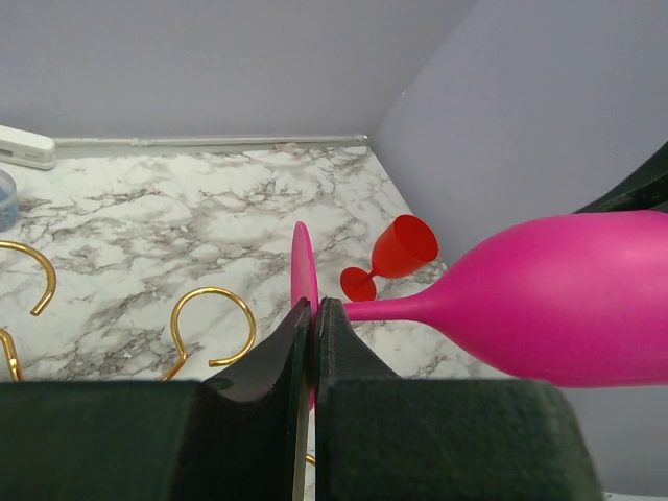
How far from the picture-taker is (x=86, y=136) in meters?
0.608

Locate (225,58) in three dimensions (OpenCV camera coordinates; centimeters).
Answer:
(-16.9, -29.8, 61.5)

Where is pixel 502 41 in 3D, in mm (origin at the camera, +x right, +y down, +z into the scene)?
(306, -398, 752)

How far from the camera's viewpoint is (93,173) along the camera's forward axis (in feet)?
1.911

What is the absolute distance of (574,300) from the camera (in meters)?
0.152

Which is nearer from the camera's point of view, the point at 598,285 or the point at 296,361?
the point at 296,361

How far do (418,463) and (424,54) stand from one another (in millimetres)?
936

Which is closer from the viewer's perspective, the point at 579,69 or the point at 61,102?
the point at 61,102

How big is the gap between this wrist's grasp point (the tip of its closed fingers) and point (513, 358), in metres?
0.083

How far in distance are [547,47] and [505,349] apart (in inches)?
28.72

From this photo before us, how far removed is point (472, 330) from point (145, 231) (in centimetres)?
52.8

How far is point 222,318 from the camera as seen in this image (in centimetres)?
56.7

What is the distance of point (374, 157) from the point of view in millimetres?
969

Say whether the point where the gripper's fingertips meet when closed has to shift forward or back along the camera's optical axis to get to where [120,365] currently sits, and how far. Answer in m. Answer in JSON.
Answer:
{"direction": "forward", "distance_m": 0.324}

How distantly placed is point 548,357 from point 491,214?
28.48 inches

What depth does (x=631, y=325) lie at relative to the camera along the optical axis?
0.150 m

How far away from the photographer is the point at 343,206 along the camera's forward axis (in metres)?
0.820

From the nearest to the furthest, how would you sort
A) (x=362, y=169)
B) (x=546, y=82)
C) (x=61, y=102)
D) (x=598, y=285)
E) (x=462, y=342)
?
(x=598, y=285) → (x=462, y=342) → (x=61, y=102) → (x=546, y=82) → (x=362, y=169)

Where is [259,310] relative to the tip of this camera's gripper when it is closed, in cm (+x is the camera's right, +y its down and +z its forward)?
(-10.8, 6.2, 45.4)

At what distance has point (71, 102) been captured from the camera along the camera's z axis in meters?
0.551

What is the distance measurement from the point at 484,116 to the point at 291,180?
0.401 m

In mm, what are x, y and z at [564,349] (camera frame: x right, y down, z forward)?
(87, 36, 156)

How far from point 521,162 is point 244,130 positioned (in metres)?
0.527

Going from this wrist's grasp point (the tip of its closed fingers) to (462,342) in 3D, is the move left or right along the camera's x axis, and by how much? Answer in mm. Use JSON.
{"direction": "right", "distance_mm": 61}

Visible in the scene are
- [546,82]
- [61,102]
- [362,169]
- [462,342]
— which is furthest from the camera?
[362,169]

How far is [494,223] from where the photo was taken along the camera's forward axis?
0.833 metres

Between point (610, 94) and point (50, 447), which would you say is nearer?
point (50, 447)
